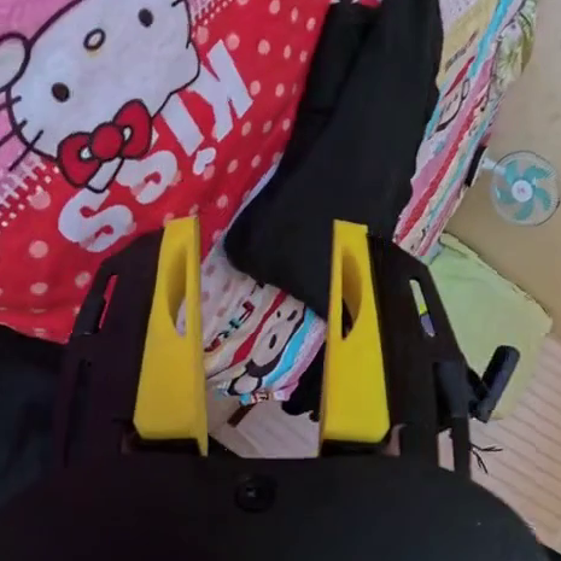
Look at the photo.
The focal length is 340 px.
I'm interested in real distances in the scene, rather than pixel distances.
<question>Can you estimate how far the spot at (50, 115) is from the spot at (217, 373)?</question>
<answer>30 cm</answer>
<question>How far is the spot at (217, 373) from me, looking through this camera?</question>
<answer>35 cm</answer>
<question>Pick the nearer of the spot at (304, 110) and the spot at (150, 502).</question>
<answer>the spot at (150, 502)</answer>
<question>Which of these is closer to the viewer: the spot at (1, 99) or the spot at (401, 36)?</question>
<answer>the spot at (1, 99)</answer>
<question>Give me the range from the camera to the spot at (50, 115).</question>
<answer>10 cm</answer>
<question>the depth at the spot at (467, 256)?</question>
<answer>252 cm</answer>
